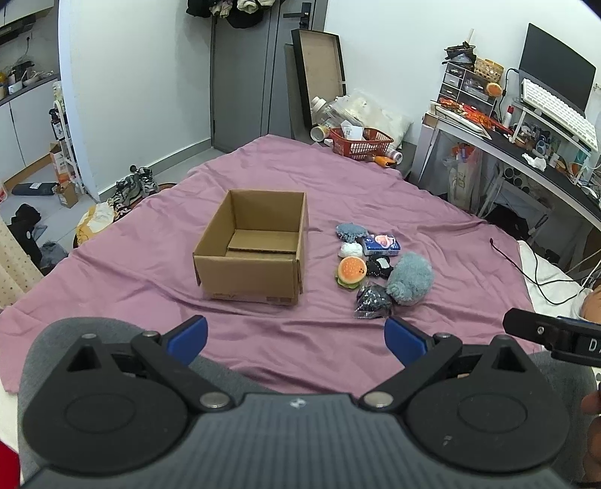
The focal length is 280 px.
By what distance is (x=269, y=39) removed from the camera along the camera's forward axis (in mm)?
1169

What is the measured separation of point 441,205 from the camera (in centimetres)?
70.1

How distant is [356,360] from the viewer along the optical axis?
0.38 m

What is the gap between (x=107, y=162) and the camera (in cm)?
120.9

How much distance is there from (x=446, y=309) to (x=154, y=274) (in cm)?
53.1

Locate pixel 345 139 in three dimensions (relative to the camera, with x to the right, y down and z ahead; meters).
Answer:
(0.151, -0.344, 0.816)

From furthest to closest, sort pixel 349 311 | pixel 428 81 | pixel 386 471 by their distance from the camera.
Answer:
pixel 428 81, pixel 349 311, pixel 386 471

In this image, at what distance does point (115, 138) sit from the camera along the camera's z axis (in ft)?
3.89

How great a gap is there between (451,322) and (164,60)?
1718 millimetres

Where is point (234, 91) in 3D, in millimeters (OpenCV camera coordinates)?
(-381, -977, 1492)

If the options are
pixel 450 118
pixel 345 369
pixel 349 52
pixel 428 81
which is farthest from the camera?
pixel 349 52

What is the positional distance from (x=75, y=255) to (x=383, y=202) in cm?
73.6

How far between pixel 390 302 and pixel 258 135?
1.46 metres

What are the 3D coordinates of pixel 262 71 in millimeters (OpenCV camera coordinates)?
(-190, -994, 1319)

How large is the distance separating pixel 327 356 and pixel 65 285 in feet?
1.65

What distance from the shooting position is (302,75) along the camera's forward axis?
0.89 meters

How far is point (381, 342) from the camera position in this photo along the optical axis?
401 millimetres

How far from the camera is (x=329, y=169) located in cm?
76.9

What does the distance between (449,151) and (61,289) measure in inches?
54.25

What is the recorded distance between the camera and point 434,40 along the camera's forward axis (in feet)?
2.58

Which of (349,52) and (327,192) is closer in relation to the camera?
(327,192)

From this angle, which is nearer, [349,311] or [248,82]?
[349,311]

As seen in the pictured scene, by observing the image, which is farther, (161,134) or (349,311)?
(161,134)
